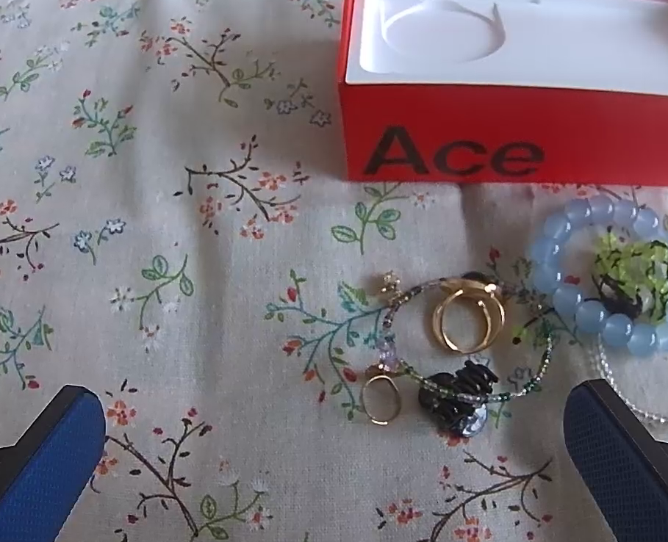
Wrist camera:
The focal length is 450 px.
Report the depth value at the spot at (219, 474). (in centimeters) approximately 17.3 cm
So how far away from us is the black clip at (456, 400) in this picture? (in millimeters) approximately 171 mm
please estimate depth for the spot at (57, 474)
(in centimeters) approximately 8.8 cm
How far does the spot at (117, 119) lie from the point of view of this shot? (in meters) approximately 0.244 m
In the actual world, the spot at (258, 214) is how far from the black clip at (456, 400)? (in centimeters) approximately 10.7 cm
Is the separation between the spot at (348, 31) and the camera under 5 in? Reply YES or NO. NO
